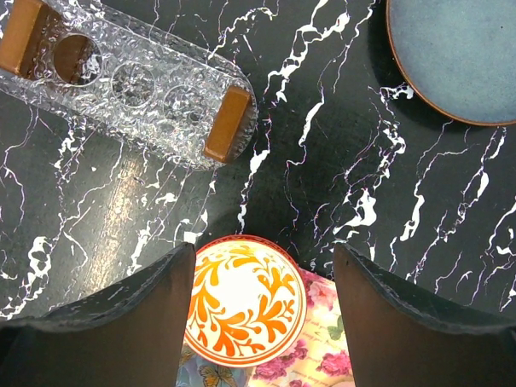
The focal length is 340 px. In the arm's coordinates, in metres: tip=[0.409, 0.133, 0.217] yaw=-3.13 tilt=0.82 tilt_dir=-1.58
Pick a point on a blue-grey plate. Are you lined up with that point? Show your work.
Blue-grey plate: at (466, 53)
Spot straight below the gripper: (264, 217)
Error right in the image ≈ 0.205 m
Error up in the image ≈ 0.165 m
Image right, in the arm's axes = (cos(yaw), sin(yaw)) = (cos(-3.13), sin(-3.13)) = (-1.000, -0.012)
Image up, in the arm's axes = (-sin(yaw), cos(yaw)) = (0.012, -1.000)
Move = error right × image right + error up × image up = 0.205 × (-1.000, -0.012) + 0.165 × (0.012, -1.000) = (-0.203, -0.167) m
Goal = tip + move = (0.409, 0.133) + (-0.203, -0.167) = (0.206, -0.034) m
Distance to move = √((-0.203)² + (-0.167)²) = 0.263 m
Lined up (within 0.02 m)? 0.263 ≥ 0.02, so no
